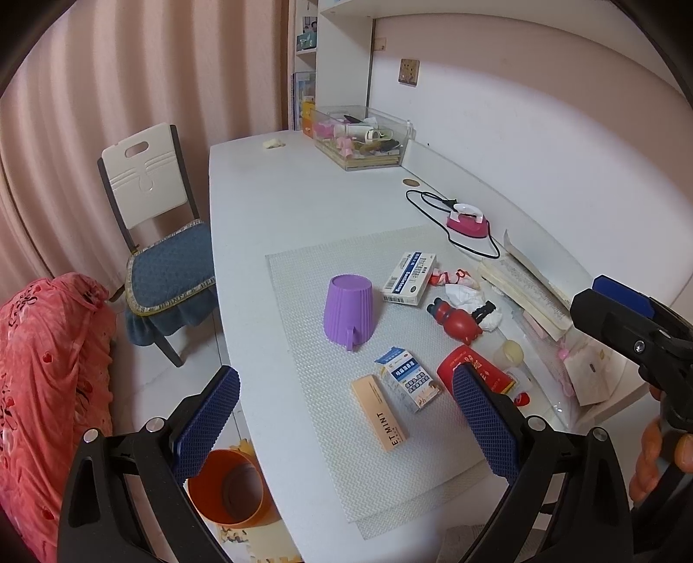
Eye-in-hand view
Q1. What is the depth separation between the small blue-white medicine box near (407, 381) and the white desk near (268, 195), the farther of the two? Measure in centimeters. Return JSON.
A1. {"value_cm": 30.7}

Q2. Compute the depth of the pale woven mat near (390, 468) in camera coordinates. Measure in centimeters. Return JSON.
A2. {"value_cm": 24.2}

Q3. I wonder if the spot at pixel (289, 460) is further away from the camera than the spot at pixel (238, 163). Return JSON.
A3. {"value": false}

Q4. What's the distance to the spot at pixel (486, 427) from the camera position? Measure in centimeters. Return JSON.
A4. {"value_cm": 7.6}

Q5. Tell me if the spot at pixel (382, 439) is farther away than the spot at pixel (281, 353). Return JSON.
A5. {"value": false}

